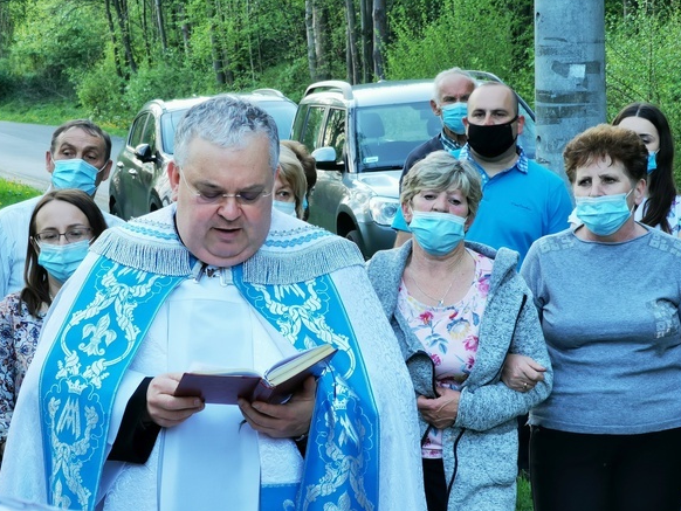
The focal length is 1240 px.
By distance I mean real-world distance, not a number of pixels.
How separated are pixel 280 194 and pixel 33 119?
43172 mm

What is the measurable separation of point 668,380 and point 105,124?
39.5 m

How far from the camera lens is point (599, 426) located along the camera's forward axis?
4.58 meters

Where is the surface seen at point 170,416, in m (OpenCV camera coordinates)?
(-0.48, 0.46, 3.48)

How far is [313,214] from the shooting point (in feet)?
37.7

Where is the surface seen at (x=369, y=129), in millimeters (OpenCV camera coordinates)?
(257, -1134, 11137)

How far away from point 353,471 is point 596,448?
1290 mm

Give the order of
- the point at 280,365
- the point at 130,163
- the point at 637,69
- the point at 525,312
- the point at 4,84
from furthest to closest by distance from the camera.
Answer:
the point at 4,84
the point at 637,69
the point at 130,163
the point at 525,312
the point at 280,365

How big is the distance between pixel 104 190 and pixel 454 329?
1803 centimetres

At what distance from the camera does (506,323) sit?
14.4ft

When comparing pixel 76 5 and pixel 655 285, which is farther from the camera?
pixel 76 5

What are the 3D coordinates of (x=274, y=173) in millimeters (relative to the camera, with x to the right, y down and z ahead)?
(-196, -243, 3675)

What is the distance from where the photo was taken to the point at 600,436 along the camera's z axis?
15.1 feet

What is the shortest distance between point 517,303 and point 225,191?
1.34m

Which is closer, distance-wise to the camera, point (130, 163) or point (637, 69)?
point (130, 163)

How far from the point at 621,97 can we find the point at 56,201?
15.1 metres

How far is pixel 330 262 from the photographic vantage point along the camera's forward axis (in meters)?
3.90

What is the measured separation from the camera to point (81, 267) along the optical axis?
12.7 feet

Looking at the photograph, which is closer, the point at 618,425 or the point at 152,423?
the point at 152,423

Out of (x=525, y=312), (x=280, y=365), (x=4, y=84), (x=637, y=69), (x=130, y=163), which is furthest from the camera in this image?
(x=4, y=84)

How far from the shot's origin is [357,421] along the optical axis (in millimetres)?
3700

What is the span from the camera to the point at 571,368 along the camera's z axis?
15.2 ft

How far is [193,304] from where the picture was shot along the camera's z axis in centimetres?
375
